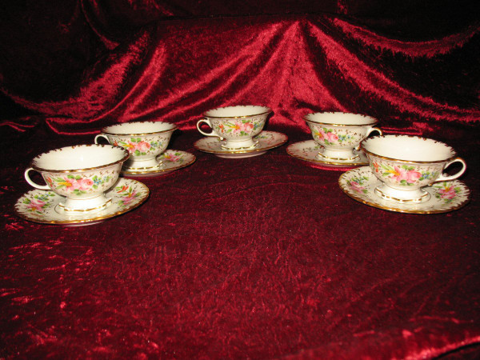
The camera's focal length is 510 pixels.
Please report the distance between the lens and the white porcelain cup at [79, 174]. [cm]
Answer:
Looks like 51.0 cm.
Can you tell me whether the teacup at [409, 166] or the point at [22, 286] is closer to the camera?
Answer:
I'd say the point at [22, 286].
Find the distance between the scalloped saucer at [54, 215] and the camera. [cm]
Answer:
Close to 51.9 cm.
